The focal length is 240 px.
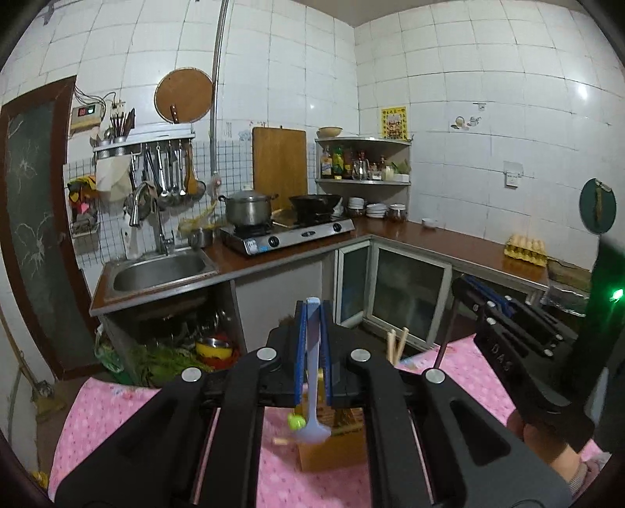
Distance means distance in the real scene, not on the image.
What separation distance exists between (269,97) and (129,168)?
39.76 inches

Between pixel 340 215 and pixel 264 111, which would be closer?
pixel 264 111

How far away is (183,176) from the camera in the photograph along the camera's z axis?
1153 mm

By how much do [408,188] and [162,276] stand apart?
1.766 meters

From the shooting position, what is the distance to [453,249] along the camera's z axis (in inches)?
46.29

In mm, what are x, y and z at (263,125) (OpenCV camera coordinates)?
(-323, -817, 1427)

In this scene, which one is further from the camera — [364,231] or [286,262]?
[364,231]

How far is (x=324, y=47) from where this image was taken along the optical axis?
1.517 metres

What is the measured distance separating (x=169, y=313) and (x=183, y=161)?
0.808 meters

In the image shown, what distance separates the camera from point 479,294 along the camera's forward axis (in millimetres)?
155

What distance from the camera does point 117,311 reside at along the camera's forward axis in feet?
2.411

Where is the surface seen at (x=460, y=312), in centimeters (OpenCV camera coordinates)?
(82.0, 34.8, 112.2)

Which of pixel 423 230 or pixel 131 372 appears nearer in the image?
pixel 131 372

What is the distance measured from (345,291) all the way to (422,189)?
988 mm

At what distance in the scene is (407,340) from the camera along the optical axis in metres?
1.400

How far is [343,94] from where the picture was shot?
1.787 meters

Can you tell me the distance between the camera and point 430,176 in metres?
1.602
